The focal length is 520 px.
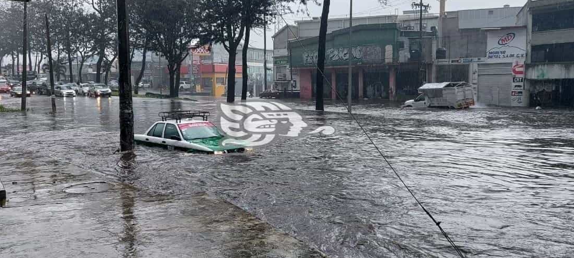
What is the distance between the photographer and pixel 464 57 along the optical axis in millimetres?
49471

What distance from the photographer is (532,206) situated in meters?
8.96

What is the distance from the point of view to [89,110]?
34114mm

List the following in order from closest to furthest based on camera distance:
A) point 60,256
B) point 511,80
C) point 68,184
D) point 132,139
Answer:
point 60,256, point 68,184, point 132,139, point 511,80

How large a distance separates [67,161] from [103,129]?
8.75m

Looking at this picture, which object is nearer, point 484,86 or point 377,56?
point 484,86

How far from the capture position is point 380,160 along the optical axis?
14077 mm

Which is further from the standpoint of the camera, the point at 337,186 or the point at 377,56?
the point at 377,56

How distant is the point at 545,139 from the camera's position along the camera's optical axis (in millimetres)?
18729

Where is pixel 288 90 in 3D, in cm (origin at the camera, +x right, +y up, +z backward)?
(15, 453, -6169)

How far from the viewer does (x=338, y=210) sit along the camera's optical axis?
8700mm

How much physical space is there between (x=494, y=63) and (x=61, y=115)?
109 feet

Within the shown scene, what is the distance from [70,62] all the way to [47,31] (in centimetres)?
3369

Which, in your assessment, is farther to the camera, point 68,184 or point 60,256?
point 68,184

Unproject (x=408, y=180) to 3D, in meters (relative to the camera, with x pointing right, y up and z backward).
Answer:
(2.60, -1.10, -11.27)

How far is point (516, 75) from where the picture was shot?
41873 mm

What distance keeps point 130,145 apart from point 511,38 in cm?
3576

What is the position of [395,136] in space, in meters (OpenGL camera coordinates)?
(4.06, -0.29, -19.68)

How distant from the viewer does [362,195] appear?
9.83 metres

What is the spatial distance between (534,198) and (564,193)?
2.78 feet

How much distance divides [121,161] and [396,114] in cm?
2200

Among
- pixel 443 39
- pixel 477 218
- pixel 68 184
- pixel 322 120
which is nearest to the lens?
pixel 477 218

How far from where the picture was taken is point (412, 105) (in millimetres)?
40301
